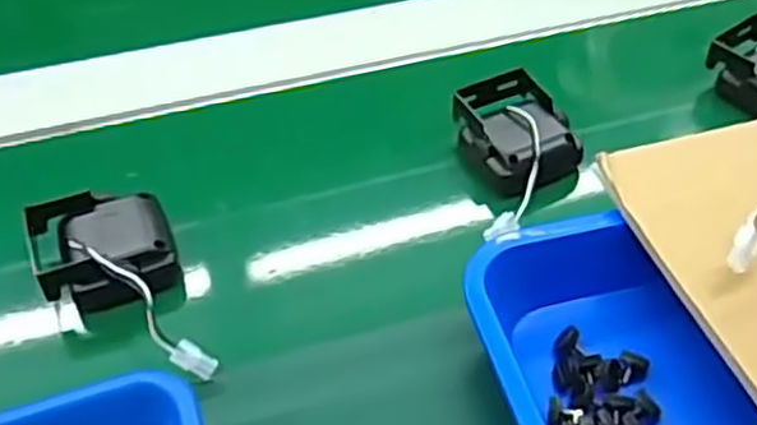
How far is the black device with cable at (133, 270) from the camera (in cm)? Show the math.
Edge pixels: (135, 193), (202, 382)
True size ~ 11.9 cm
Apparent size = sqrt((202 - 135)**2 + (382 - 193)**2) = 201 px
Focal length ~ 880 px
Depth = focal length * true size / apparent size = 880 * 11.9 / 201 = 52.1 cm
